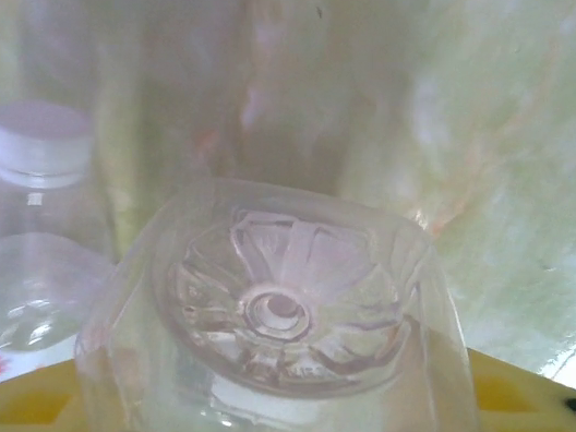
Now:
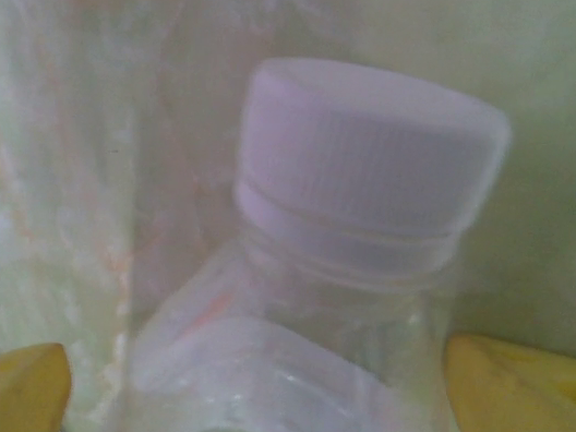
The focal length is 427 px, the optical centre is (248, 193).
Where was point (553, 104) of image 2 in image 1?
[137, 117]
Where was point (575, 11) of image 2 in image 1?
[134, 81]
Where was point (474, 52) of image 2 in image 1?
[108, 94]
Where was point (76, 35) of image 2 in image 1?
out of view
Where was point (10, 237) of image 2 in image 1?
out of view
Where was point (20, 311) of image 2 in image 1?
out of view
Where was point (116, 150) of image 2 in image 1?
out of view
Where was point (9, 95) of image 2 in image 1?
out of view
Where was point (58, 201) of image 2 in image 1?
out of view
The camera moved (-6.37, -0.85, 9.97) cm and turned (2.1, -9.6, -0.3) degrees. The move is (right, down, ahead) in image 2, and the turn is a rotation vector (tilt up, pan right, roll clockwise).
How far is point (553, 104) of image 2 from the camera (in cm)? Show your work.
In image 1: (137, 117)
Lens distortion: small
With the camera's turn undone = (137, 117) rotated by (-2.1, 9.6, 0.3) degrees = (212, 135)
Parallax in x = 212 - 553 = -341 px
Pixels from centre = 212 - 248 = -36 px
Depth = (focal length * move right - pixels from centre * move ahead) / parallax = (427 * (-6.37) - (-36) * 9.97) / (-341) = (-2719.99 - (-358.92)) / (-341) = -2361.07 / (-341) = 6.9 cm
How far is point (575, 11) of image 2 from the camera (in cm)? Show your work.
In image 1: (134, 81)
Lens distortion: small
With the camera's turn undone = (134, 81) rotated by (-2.1, 9.6, 0.3) degrees = (209, 100)
Parallax in x = 209 - 575 = -366 px
Pixels from centre = 209 - 248 = -39 px
Depth = (focal length * move right - pixels from centre * move ahead) / parallax = (427 * (-6.37) - (-39) * 9.97) / (-366) = (-2719.99 - (-388.83)) / (-366) = -2331.16 / (-366) = 6.4 cm
